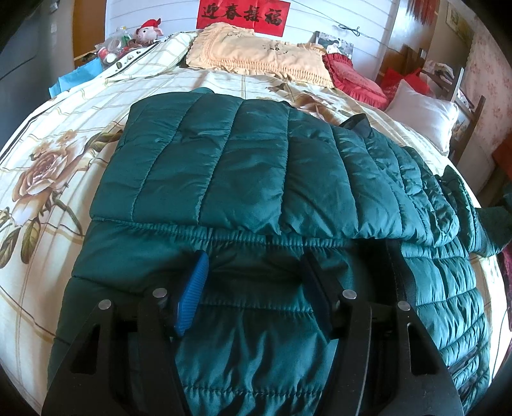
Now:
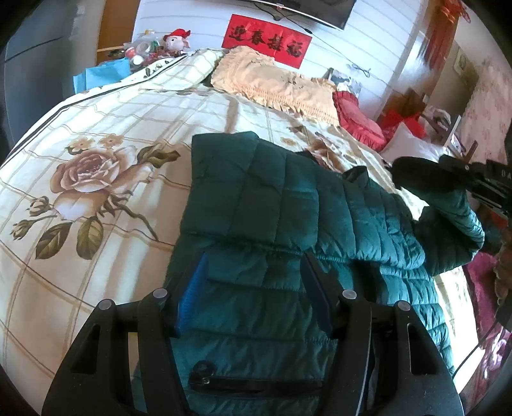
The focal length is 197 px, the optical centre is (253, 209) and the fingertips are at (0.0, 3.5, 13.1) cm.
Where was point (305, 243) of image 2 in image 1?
[257, 218]
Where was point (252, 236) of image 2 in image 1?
[166, 215]
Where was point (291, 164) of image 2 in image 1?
[247, 109]
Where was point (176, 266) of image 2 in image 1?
[83, 262]
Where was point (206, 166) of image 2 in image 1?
[127, 131]
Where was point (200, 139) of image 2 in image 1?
[135, 106]
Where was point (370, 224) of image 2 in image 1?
[380, 179]
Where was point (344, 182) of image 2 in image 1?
[334, 127]
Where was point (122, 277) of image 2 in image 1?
[47, 279]
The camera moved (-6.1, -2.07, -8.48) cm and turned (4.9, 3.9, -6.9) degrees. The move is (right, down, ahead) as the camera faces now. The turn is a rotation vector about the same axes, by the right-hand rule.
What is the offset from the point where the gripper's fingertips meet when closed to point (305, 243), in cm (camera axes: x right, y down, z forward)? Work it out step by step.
In image 1: (257, 218)
Lens distortion: small
With the camera's turn undone = (257, 218) rotated by (-4.9, -3.9, 6.9) degrees = (241, 235)
Shift in x = 241 − 305 = -64 px
Pixels from centre = 241 − 253 = -12 px
Depth = (focal length × move right − pixels from centre × move ahead) / shift = (197 × (-6.1) − (-12) × (-8.48)) / (-64) = (-1201.7 − 101.76) / (-64) = -1303.46 / (-64) = 20.4 cm
Right of the camera ≈ 5.6 cm
Down from the camera ≈ 3.7 cm
From the fingertips = (right, down, depth) − fingertips = (5.6, 3.7, 20.4) − (0.0, 3.5, 13.1) = (5.6, 0.2, 7.3) cm
Would closing now pinch that exact spot? no
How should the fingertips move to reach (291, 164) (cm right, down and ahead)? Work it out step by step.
In image 1: (247, 109)
Lens distortion: small
With the camera's turn undone = (247, 109) rotated by (-4.9, -3.9, 6.9) degrees = (245, 128)
Shift in x = 245 − 291 = -46 px
Pixels from centre = 245 − 253 = -8 px
Depth = (focal length × move right − pixels from centre × move ahead) / shift = (197 × (-6.1) − (-8) × (-8.48)) / (-46) = (-1201.7 − 67.84) / (-46) = -1269.54 / (-46) = 27.6 cm
Right of the camera ≈ 5.5 cm
Down from the camera ≈ -6.5 cm
From the fingertips = (right, down, depth) − fingertips = (5.5, -6.5, 27.6) − (0.0, 3.5, 13.1) = (5.5, -10.0, 14.5) cm
Would closing now pinch that exact spot? no
